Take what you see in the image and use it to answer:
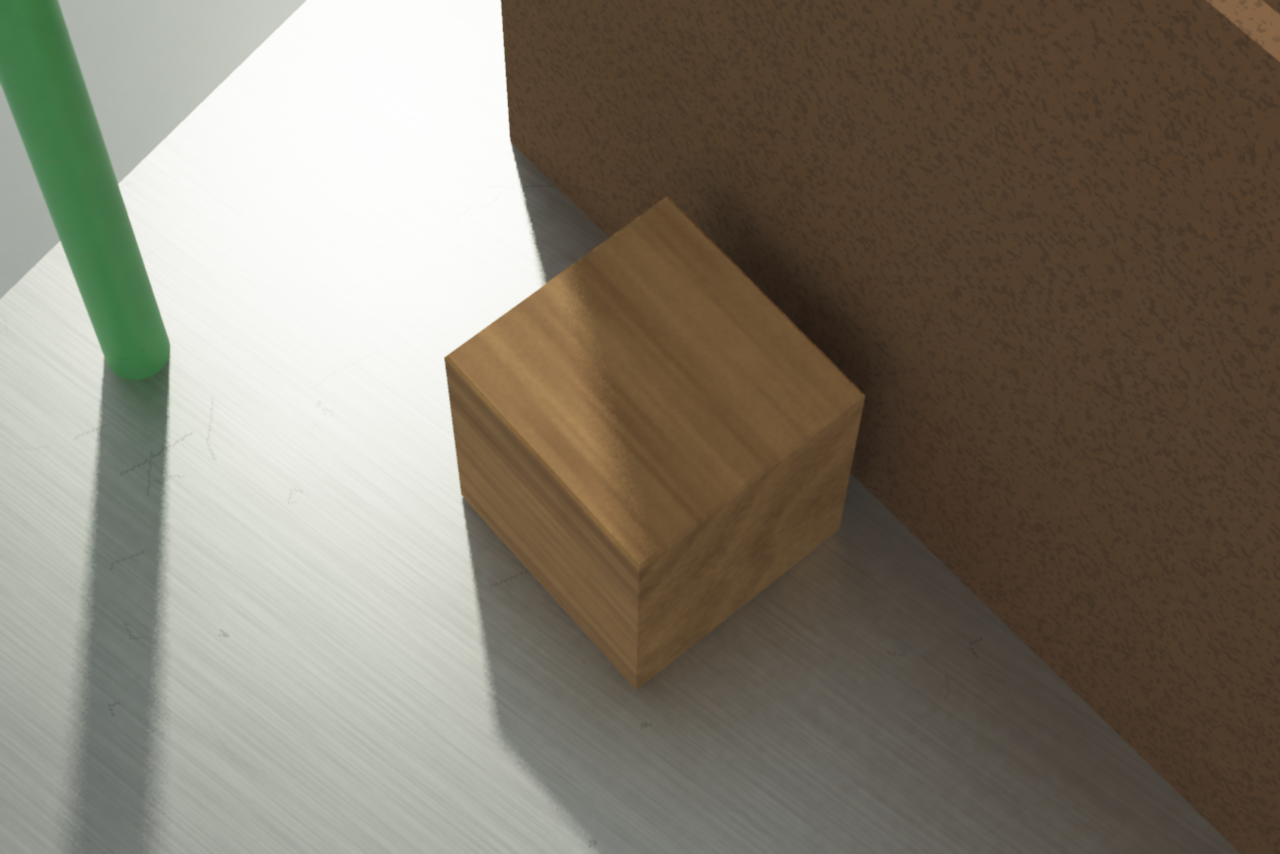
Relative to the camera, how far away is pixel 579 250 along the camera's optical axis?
45.2 centimetres

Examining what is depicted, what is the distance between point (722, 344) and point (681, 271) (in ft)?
0.05

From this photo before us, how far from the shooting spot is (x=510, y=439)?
38.4 cm

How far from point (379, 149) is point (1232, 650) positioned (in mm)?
184

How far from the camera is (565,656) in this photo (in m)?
0.42

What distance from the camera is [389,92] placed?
1.532 ft

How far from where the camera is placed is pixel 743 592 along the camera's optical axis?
0.42m

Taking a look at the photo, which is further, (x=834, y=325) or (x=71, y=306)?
(x=71, y=306)

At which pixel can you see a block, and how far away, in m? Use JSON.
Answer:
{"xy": [652, 439], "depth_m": 0.380}

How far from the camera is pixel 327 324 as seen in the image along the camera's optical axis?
0.45 m

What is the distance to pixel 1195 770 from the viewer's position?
1.306 feet

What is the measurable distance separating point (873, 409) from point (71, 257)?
130mm

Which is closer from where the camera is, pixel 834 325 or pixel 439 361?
pixel 834 325

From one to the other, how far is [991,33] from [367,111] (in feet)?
0.60

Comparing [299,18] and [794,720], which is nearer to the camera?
[794,720]

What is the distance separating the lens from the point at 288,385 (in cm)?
44.0

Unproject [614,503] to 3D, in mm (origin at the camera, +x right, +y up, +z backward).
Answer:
(-4, -11, -375)

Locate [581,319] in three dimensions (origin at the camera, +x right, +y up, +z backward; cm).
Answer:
(-0.9, 1.6, -38.9)
